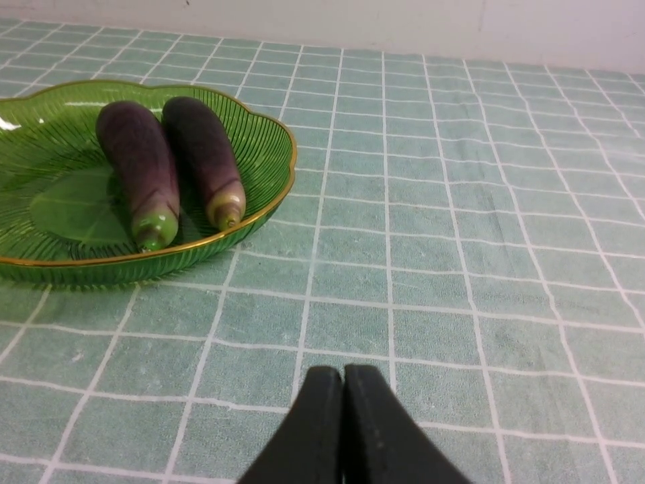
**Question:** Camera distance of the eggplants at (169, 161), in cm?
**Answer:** Approximately 41.1 cm.

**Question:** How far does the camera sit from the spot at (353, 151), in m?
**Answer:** Approximately 0.523 m.

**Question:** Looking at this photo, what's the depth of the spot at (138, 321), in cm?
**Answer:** Approximately 33.0 cm.

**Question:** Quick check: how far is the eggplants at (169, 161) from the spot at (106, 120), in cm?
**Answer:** Approximately 6.8 cm.

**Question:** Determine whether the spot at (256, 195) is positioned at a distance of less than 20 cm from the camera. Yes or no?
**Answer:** No.

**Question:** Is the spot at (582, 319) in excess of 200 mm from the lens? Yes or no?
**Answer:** Yes.

